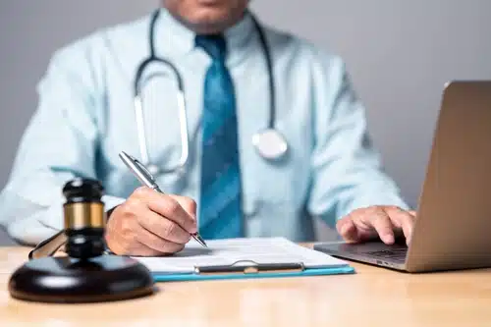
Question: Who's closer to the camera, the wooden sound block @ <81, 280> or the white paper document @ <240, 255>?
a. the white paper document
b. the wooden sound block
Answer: b. the wooden sound block

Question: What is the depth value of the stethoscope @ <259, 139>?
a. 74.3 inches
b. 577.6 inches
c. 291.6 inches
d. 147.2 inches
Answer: a. 74.3 inches

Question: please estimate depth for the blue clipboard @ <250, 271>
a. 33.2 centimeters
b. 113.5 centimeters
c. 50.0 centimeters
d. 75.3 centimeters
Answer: b. 113.5 centimeters

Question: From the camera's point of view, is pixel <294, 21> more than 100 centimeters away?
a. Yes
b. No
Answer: a. Yes

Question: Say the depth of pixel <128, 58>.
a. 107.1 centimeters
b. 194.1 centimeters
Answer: b. 194.1 centimeters

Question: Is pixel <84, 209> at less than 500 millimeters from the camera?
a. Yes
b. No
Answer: b. No

